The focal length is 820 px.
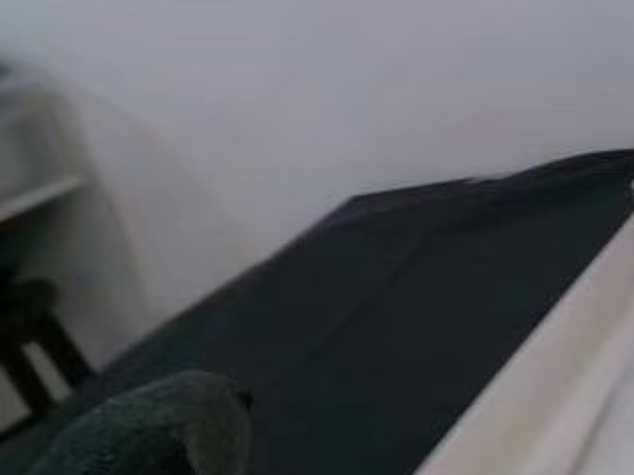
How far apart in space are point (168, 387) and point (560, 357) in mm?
237

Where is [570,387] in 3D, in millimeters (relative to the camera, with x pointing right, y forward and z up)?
(94, 289, -55)

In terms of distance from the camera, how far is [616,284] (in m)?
0.339

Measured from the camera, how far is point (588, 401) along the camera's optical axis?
0.918ft

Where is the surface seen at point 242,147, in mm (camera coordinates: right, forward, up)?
(-76, 897, 93)

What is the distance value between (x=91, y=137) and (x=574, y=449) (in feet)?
2.788

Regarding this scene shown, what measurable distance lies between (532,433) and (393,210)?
0.527 meters

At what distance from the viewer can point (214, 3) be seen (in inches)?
33.64

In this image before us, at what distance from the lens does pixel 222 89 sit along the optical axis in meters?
0.884

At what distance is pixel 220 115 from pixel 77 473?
0.841 metres

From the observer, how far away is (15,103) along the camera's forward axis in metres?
1.031

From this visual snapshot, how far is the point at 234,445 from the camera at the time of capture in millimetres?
95

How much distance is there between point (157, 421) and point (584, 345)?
0.852 ft

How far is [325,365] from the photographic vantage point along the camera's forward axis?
0.479 metres

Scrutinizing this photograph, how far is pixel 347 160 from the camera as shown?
2.757ft

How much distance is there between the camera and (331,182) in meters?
0.858

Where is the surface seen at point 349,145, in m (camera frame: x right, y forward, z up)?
(0.034, 0.835, 0.091)
